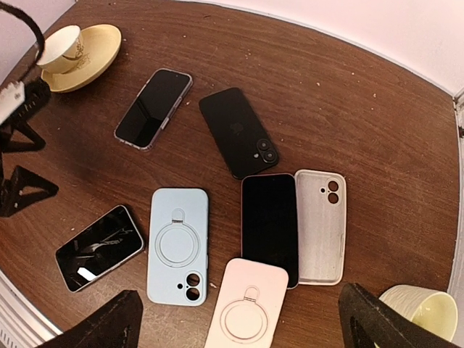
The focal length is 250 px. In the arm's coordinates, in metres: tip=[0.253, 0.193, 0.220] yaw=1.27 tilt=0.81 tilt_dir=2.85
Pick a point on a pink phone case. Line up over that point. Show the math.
Pink phone case: at (254, 286)
Going straight down, the gripper lands at: (241, 282)
Offset right in the image ≈ 0.014 m
Offset up in the image ≈ -0.006 m
Image right, in the arm's axes = (cos(yaw), sin(yaw)) = (cos(1.27), sin(1.27)) = (0.296, 0.955)
Image up, in the arm's axes = (-sin(yaw), cos(yaw)) = (-0.955, 0.296)
Move = offset right * image right + offset up * image up = 0.014 * (0.296, 0.955) + (-0.006) * (-0.955, 0.296) = (0.010, 0.012) m
Goal = tip + move = (0.253, 0.193) + (0.010, 0.012) = (0.263, 0.205) m
Length of the move = sqrt(0.010^2 + 0.012^2) = 0.016 m
Lined up already (within 0.02 m)? 0.016 < 0.02, so yes
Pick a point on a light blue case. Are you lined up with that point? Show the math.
Light blue case: at (177, 244)
Going straight down, the gripper lands at: (241, 282)
Offset right in the image ≈ -0.078 m
Offset up in the image ≈ 0.045 m
Image right, in the arm's axes = (cos(yaw), sin(yaw)) = (cos(1.27), sin(1.27)) = (0.296, 0.955)
Image up, in the arm's axes = (-sin(yaw), cos(yaw)) = (-0.955, 0.296)
Move = offset right * image right + offset up * image up = -0.078 * (0.296, 0.955) + 0.045 * (-0.955, 0.296) = (-0.066, -0.061) m
Goal = tip + move = (0.253, 0.193) + (-0.066, -0.061) = (0.187, 0.132) m
Length of the move = sqrt((-0.066)^2 + (-0.061)^2) = 0.090 m
Lined up (within 0.02 m)? 0.090 >= 0.02, so no
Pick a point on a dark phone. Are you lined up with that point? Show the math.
Dark phone: at (247, 148)
Going straight down, the gripper lands at: (241, 282)
Offset right in the image ≈ 0.012 m
Offset up in the image ≈ 0.177 m
Image right, in the arm's axes = (cos(yaw), sin(yaw)) = (cos(1.27), sin(1.27)) = (0.296, 0.955)
Image up, in the arm's axes = (-sin(yaw), cos(yaw)) = (-0.955, 0.296)
Move = offset right * image right + offset up * image up = 0.012 * (0.296, 0.955) + 0.177 * (-0.955, 0.296) = (-0.165, 0.064) m
Goal = tip + move = (0.253, 0.193) + (-0.165, 0.064) = (0.088, 0.257) m
Length of the move = sqrt((-0.165)^2 + 0.064^2) = 0.177 m
Lined up (within 0.02 m)? 0.177 >= 0.02, so no
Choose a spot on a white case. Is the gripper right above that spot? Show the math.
White case: at (321, 217)
Going straight down, the gripper lands at: (241, 282)
Offset right in the image ≈ 0.108 m
Offset up in the image ≈ 0.077 m
Image right, in the arm's axes = (cos(yaw), sin(yaw)) = (cos(1.27), sin(1.27)) = (0.296, 0.955)
Image up, in the arm's axes = (-sin(yaw), cos(yaw)) = (-0.955, 0.296)
Move = offset right * image right + offset up * image up = 0.108 * (0.296, 0.955) + 0.077 * (-0.955, 0.296) = (-0.042, 0.126) m
Goal = tip + move = (0.253, 0.193) + (-0.042, 0.126) = (0.211, 0.319) m
Length of the move = sqrt((-0.042)^2 + 0.126^2) = 0.133 m
Lined up (within 0.02 m)? 0.133 >= 0.02, so no
